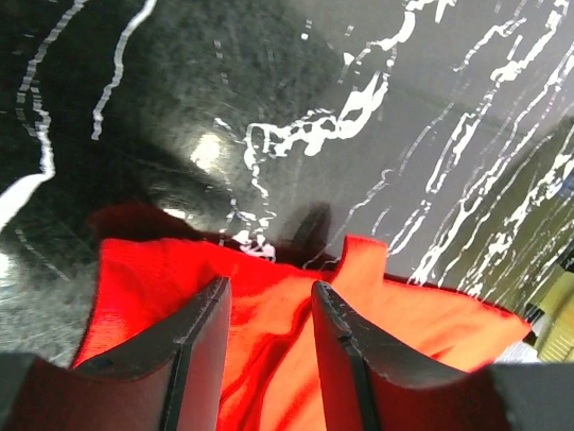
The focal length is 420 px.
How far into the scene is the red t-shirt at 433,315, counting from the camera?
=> About 31.8cm.
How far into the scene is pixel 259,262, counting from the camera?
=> About 16.2cm.
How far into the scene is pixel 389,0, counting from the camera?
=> About 14.4cm.
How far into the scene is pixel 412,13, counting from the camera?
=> About 15.4cm.
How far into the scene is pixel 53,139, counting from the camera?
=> About 10.1cm.
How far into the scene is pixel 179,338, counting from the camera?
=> About 8.6cm.
